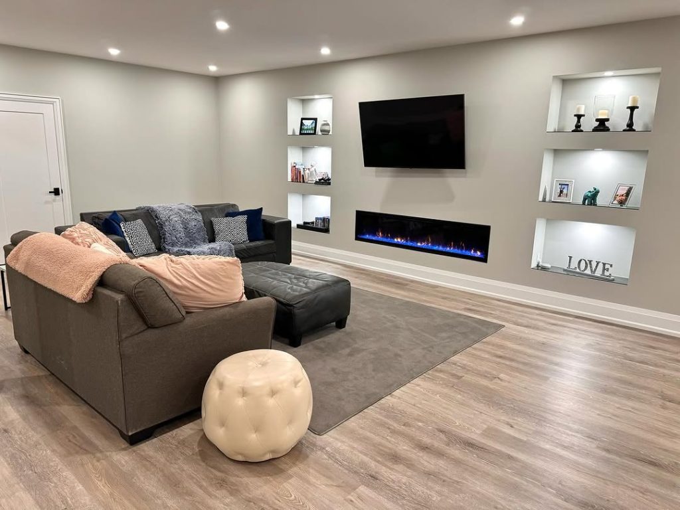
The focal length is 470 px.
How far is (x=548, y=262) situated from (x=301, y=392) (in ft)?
12.4

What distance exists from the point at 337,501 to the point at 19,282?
8.42 feet

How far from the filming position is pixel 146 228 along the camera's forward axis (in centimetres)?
494

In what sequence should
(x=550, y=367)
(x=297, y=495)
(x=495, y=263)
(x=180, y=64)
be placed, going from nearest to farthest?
(x=297, y=495) < (x=550, y=367) < (x=495, y=263) < (x=180, y=64)

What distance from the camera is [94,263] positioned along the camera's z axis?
243cm

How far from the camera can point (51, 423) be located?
263 centimetres

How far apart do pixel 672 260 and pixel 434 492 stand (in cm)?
340

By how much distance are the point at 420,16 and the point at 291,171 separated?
3.48 meters

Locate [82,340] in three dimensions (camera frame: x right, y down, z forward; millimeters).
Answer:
(-1405, 468, 2582)

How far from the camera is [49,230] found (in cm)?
636

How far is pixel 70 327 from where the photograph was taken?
266 centimetres

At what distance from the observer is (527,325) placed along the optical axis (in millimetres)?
4414

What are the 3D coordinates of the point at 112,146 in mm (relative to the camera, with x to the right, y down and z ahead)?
(-3269, -1560, 6812)

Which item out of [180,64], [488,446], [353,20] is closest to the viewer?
[488,446]

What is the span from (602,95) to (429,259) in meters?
2.49

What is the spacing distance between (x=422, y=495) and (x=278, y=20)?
4.06 m

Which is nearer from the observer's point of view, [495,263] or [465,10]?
[465,10]

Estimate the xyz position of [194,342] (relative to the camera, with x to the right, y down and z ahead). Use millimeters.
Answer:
(-781, 468, 2539)

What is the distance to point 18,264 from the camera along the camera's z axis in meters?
3.00

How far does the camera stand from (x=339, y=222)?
670 centimetres

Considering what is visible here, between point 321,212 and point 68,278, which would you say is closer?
point 68,278

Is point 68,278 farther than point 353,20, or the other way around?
point 353,20

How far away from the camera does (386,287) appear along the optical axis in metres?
5.52
